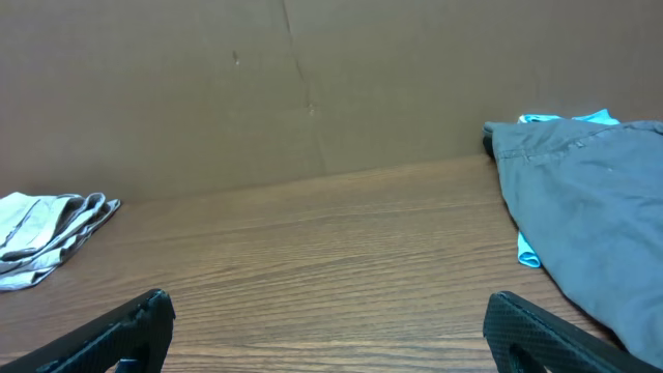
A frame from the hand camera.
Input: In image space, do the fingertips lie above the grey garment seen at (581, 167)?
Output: no
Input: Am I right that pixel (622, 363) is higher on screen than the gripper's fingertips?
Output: no
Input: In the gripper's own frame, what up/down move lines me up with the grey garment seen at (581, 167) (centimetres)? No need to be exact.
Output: down: 7 centimetres
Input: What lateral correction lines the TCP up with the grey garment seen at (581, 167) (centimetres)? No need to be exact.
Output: right: 30 centimetres
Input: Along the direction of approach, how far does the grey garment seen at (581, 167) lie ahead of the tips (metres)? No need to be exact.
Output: 0.30 metres
